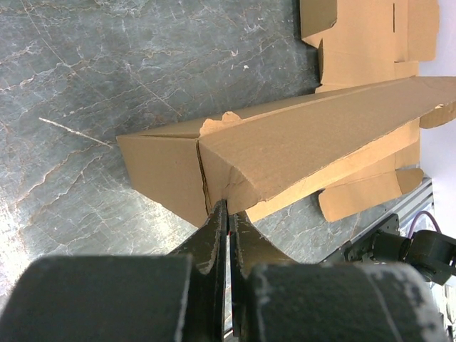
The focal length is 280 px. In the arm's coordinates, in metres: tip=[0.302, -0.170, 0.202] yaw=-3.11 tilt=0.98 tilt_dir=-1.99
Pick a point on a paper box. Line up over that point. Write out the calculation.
Paper box: pixel (260, 158)
Spot straight below the gripper: (192, 199)
Error right in the image ≈ 0.008 m
Error up in the image ≈ 0.026 m
Image right, in the arm's axes = (cos(yaw), sin(yaw)) = (cos(-3.11), sin(-3.11)) = (-1.000, -0.032)
Image up, in the arm's axes = (-sin(yaw), cos(yaw)) = (0.032, -1.000)
Move = error right × image right + error up × image up = 0.008 × (-1.000, -0.032) + 0.026 × (0.032, -1.000) = (-0.007, -0.026) m
Goal = tip + move = (0.302, -0.170) + (-0.007, -0.026) = (0.295, -0.196) m
Distance to move = √((-0.007)² + (-0.026)²) = 0.027 m
Lined up before the move (within 0.02 m)? 0.027 ≥ 0.02, so no
